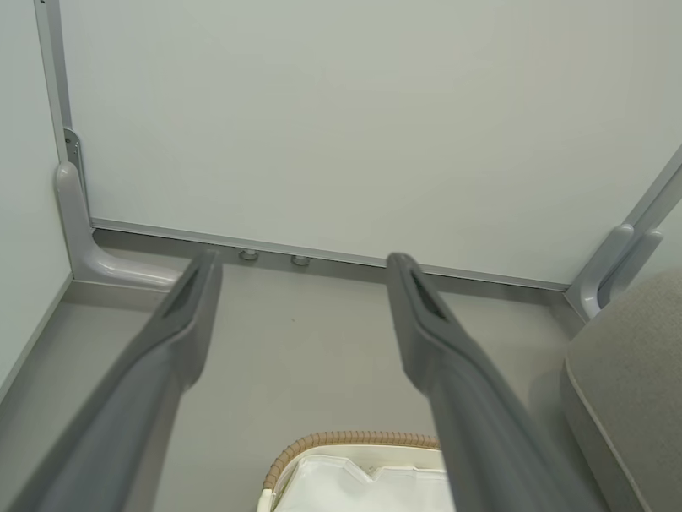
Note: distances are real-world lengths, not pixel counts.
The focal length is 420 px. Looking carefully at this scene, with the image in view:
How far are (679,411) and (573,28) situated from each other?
491 millimetres

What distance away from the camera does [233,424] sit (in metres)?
0.55

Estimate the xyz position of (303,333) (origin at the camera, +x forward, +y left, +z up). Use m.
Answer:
(0.702, 0.063, -0.131)

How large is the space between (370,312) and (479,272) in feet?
0.78

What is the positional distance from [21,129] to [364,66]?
42.6 cm

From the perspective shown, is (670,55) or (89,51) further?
(670,55)

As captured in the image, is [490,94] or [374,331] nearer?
[490,94]

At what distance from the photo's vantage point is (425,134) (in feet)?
2.10

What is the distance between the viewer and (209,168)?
0.62 meters

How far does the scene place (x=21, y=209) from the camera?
397 mm

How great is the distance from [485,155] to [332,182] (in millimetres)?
248

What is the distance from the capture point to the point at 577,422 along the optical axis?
618mm

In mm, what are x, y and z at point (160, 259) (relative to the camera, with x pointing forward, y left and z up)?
(737, 337, -7)

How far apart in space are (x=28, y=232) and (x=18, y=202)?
4.5 centimetres

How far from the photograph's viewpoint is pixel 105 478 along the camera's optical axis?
5.4 centimetres

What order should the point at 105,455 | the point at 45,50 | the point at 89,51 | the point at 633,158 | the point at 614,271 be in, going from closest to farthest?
the point at 105,455 → the point at 45,50 → the point at 89,51 → the point at 633,158 → the point at 614,271

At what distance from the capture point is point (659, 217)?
0.81 metres

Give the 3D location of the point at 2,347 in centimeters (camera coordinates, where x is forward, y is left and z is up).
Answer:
(39.9, 36.5, -10.1)

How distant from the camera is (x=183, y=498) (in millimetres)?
462

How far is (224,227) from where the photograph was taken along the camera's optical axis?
27.61 inches

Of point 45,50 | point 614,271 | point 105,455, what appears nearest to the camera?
point 105,455

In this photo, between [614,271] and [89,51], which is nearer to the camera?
[89,51]

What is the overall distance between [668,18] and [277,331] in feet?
2.39
